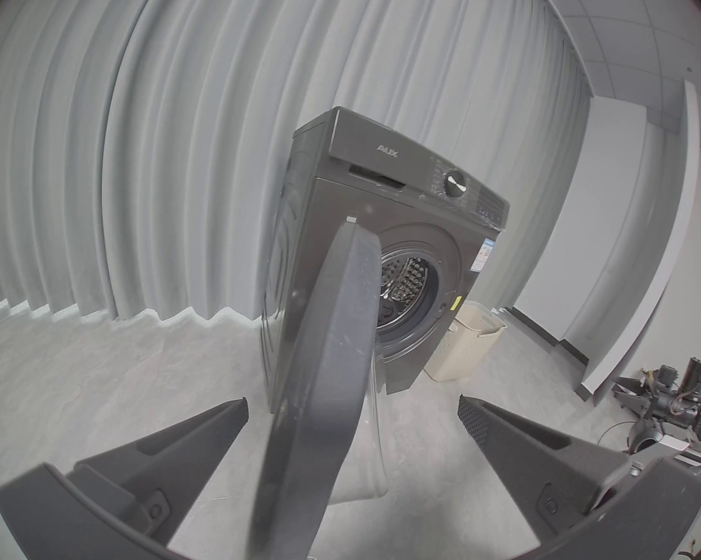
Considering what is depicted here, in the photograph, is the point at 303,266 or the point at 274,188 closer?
the point at 303,266

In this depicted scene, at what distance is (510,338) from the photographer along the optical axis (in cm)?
172.8

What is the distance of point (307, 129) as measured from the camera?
1.480ft

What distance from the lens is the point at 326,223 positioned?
0.399m

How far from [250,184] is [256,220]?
0.452 feet

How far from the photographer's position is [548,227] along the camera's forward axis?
184.6cm

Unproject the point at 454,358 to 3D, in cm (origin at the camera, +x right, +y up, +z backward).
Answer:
(47.7, -35.8, -93.6)

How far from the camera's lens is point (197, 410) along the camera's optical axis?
554 millimetres

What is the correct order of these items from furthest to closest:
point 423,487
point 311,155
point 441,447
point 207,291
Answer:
1. point 207,291
2. point 441,447
3. point 423,487
4. point 311,155

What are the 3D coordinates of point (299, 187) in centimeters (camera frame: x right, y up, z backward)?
(-10.3, 19.0, -43.3)

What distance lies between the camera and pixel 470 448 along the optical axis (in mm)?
690

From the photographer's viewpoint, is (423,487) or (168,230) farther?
(168,230)

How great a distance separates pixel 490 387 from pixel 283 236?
131.2cm

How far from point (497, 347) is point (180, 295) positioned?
2069 mm

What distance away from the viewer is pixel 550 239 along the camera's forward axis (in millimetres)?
1947

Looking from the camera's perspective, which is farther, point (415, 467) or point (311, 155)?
point (415, 467)

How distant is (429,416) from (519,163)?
1.670 metres

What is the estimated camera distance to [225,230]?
31.60 inches

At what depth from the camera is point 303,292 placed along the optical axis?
453mm

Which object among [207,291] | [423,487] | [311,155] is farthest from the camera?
[207,291]

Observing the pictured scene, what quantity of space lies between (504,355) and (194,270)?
199.0 centimetres

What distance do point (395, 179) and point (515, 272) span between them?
222.7 centimetres

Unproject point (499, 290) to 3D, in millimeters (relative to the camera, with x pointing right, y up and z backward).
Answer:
(1461, -96, -1955)
